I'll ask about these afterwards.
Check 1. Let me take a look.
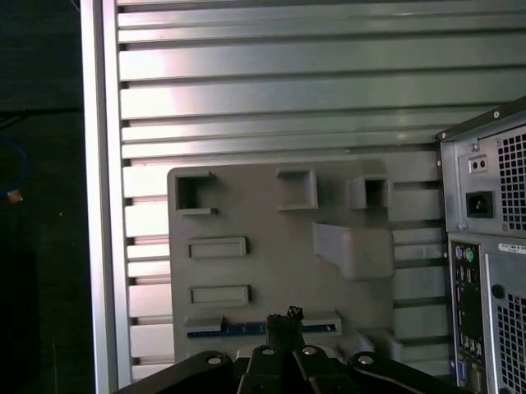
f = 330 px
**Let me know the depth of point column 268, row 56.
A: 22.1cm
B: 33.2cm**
B

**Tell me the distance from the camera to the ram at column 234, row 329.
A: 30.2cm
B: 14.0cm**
A

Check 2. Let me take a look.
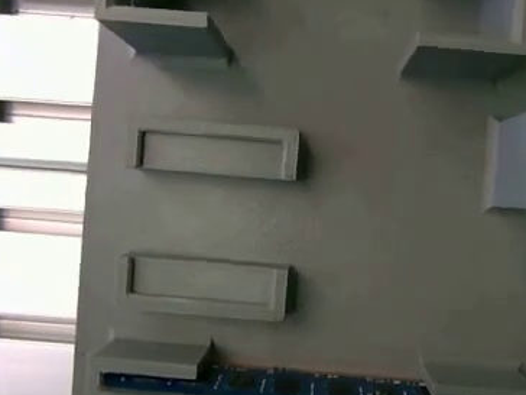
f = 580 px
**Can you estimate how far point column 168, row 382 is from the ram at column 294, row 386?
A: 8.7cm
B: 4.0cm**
B

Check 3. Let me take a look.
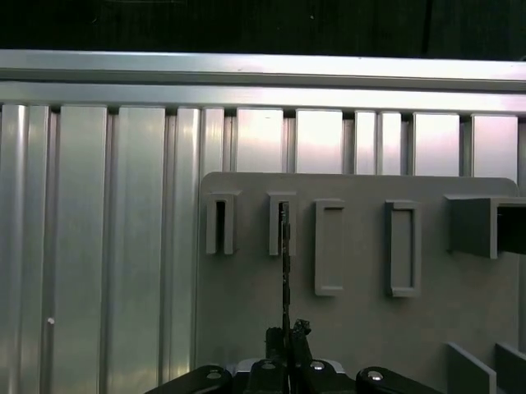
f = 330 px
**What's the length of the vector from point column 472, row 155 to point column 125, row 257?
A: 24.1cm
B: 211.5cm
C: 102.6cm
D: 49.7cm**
A

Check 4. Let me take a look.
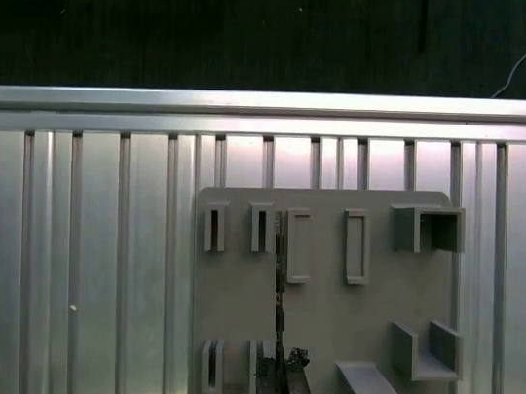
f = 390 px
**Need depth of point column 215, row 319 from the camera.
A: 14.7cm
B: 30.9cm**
B

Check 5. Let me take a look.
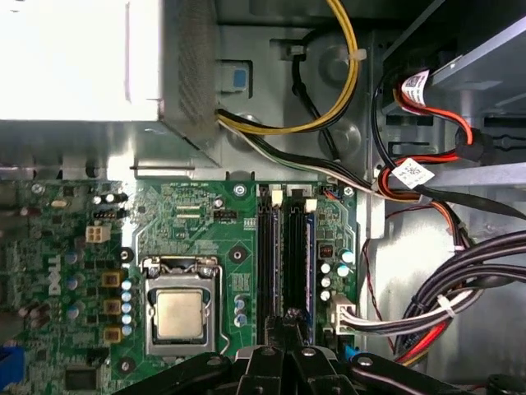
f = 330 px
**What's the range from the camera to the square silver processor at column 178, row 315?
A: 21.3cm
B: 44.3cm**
A

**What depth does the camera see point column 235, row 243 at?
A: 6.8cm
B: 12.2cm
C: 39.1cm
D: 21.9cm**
D

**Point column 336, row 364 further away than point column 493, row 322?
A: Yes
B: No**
B

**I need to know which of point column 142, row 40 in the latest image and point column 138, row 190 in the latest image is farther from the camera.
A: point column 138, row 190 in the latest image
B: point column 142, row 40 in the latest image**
A

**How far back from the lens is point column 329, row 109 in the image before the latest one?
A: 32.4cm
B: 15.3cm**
A

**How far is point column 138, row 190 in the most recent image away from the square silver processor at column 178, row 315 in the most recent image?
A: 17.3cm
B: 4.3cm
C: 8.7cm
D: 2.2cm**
C

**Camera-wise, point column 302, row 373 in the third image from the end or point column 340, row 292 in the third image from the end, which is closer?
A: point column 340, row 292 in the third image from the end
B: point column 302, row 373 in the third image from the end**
B

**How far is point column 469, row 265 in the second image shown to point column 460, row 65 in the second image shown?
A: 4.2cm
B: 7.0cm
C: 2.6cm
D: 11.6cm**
B

